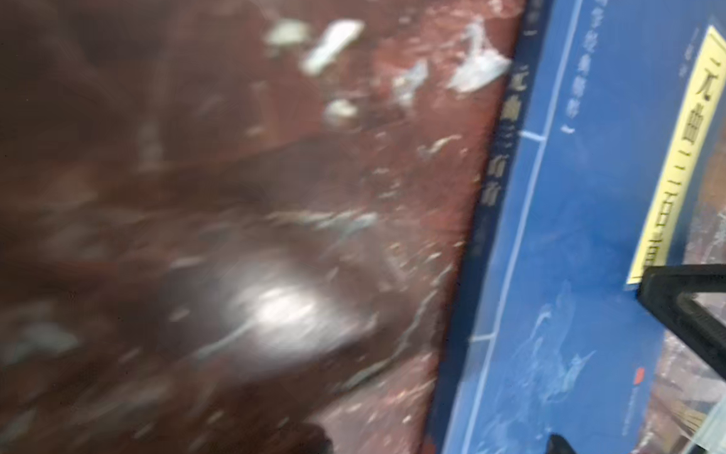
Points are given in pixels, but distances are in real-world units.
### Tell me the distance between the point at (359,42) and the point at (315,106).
1.4cm

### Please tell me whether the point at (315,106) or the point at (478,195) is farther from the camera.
the point at (478,195)

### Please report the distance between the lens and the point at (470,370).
10.8cm

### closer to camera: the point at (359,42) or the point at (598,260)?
the point at (359,42)

